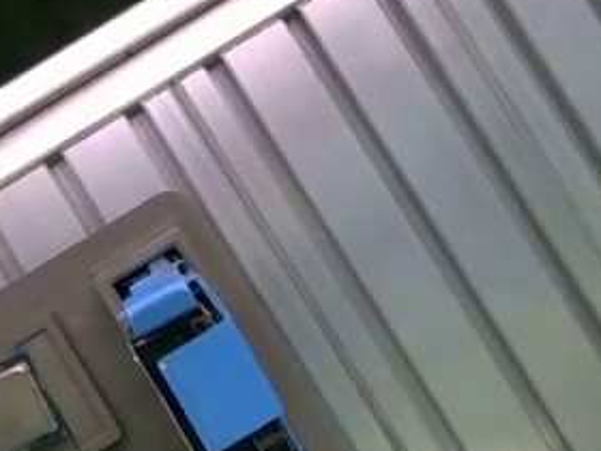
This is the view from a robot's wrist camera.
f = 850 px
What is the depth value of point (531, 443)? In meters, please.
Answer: 0.389 meters
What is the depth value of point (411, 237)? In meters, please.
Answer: 0.376 meters
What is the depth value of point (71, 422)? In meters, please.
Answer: 0.339 meters
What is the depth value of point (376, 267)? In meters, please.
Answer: 0.373 meters
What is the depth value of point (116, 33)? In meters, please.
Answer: 0.350 meters
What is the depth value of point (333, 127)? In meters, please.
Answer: 0.368 meters
